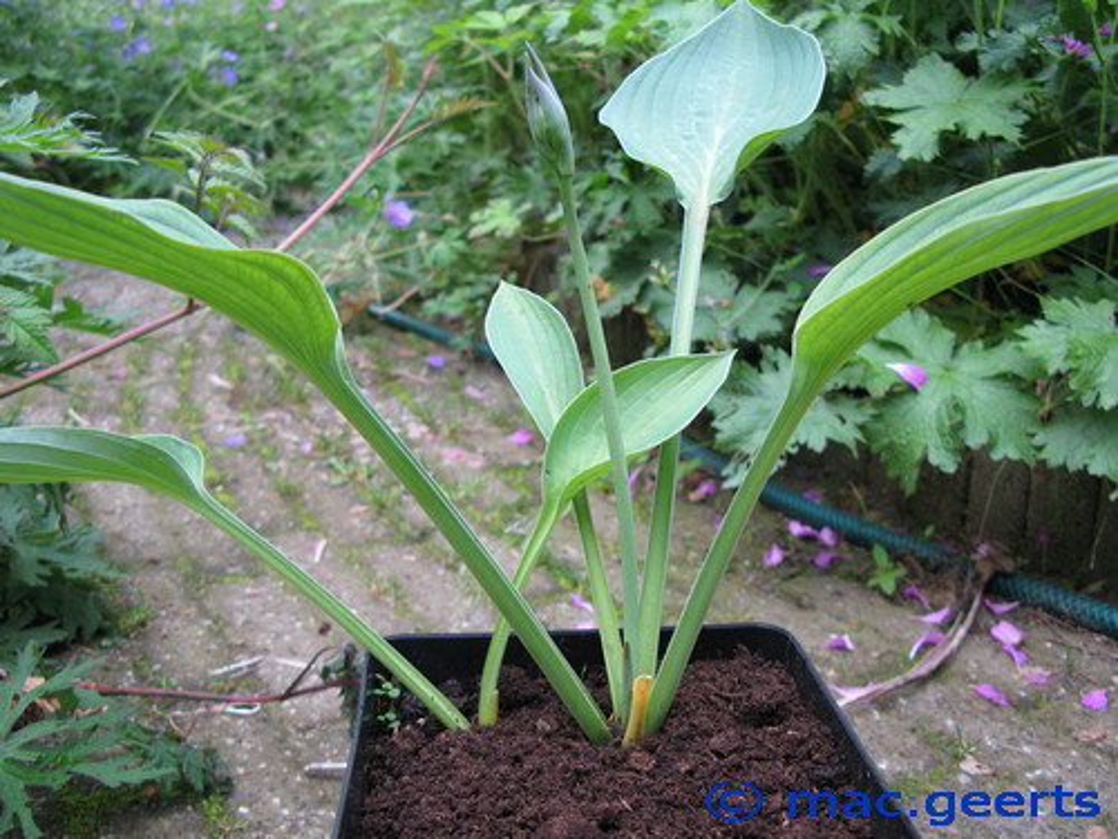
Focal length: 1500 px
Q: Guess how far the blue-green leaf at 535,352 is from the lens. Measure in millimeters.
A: Its depth is about 412 mm.
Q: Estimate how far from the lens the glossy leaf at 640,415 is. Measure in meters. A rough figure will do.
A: It's about 0.39 m away.
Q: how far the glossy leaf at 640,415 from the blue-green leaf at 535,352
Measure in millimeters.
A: Somewhere around 42 mm.
